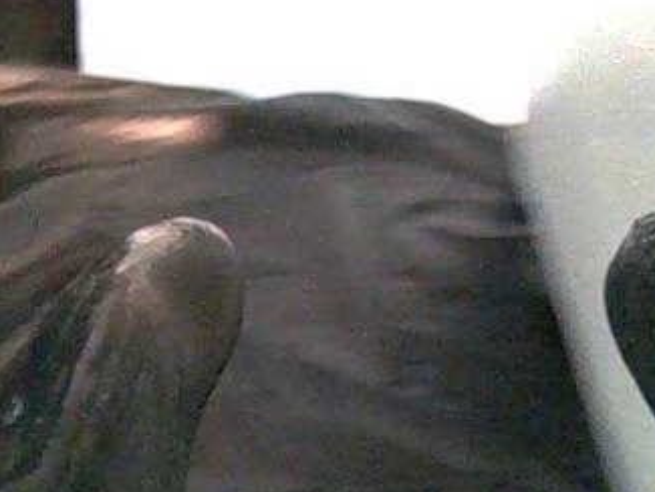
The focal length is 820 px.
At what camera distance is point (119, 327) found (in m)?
0.07

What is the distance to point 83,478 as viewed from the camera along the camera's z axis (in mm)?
63

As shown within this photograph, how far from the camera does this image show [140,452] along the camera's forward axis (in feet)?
0.24

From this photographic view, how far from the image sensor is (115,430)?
0.07 metres

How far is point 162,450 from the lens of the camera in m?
0.08
